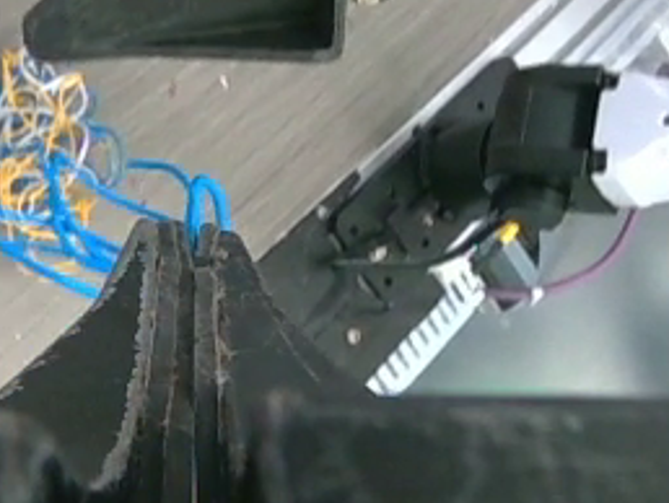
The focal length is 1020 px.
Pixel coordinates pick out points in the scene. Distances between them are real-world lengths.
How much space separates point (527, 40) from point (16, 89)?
389 mm

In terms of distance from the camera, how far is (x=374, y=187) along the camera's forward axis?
655 mm

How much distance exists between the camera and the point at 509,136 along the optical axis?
0.58 m

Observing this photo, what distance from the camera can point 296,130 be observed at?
24.94 inches

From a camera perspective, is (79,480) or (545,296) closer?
(79,480)

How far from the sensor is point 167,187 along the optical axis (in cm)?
58.1

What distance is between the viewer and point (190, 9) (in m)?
0.26

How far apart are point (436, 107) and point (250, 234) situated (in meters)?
0.17

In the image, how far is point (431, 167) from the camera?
66.2 centimetres

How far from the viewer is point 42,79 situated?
535mm

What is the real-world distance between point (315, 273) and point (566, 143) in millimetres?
170

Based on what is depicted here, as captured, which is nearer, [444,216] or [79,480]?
[79,480]

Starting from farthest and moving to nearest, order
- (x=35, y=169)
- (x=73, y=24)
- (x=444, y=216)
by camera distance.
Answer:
(x=444, y=216) → (x=35, y=169) → (x=73, y=24)

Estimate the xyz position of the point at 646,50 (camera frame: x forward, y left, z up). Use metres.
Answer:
(0.823, -0.245, 0.160)

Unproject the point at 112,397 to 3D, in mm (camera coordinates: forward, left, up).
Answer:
(84, 18, -12)

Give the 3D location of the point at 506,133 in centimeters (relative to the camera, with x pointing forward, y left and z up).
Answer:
(58.6, -9.6, 6.8)

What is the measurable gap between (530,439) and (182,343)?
6.5 cm

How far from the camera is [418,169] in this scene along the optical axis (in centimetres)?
67.1

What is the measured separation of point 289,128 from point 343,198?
0.06m

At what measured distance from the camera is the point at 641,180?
54.9 cm

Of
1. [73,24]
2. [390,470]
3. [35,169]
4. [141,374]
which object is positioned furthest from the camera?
[35,169]

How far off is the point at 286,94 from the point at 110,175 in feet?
0.43
